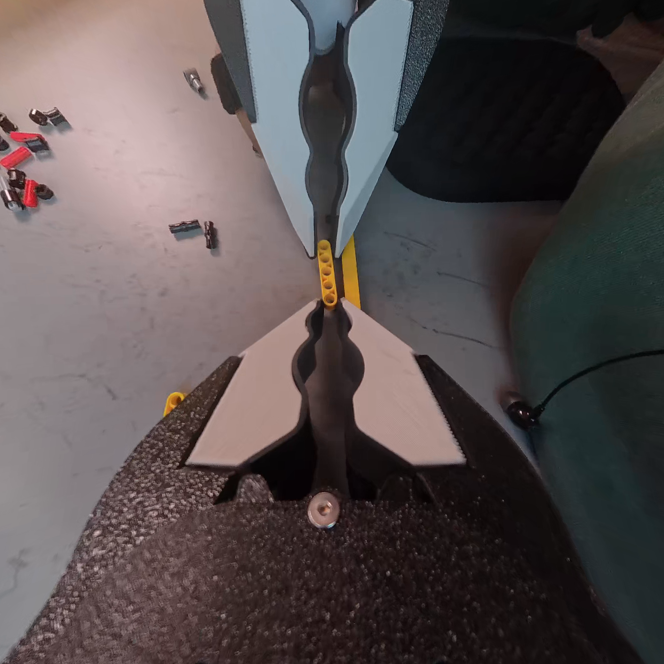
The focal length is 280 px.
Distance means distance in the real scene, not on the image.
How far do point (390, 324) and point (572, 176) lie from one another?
15.9 centimetres

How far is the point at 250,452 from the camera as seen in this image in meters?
0.066

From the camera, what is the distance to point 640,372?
112 mm

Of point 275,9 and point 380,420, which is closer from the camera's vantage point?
point 380,420

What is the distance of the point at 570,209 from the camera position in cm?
13.5

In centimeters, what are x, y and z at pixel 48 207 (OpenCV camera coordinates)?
(-16.1, -7.1, 15.9)

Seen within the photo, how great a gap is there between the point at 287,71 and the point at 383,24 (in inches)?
1.61

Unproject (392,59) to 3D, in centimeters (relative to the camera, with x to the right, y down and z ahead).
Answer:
(2.5, -11.1, 11.5)

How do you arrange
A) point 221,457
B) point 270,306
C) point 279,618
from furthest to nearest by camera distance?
1. point 270,306
2. point 221,457
3. point 279,618

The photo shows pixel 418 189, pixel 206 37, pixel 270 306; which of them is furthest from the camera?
pixel 206 37

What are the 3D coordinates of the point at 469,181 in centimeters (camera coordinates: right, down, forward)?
(8.6, -9.4, 17.5)

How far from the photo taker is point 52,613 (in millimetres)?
43

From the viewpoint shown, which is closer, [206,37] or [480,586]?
[480,586]

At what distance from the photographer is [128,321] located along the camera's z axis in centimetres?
14.8

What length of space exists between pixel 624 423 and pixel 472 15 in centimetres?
31.1

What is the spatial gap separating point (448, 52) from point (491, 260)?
0.494 feet

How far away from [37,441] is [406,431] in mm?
168

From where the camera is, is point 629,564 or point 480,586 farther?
point 629,564

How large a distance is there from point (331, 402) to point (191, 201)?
0.476 feet

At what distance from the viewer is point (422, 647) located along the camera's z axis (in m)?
0.038

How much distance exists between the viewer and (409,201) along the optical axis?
0.184 m

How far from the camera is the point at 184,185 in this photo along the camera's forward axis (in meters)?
0.171

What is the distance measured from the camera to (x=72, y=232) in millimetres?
157
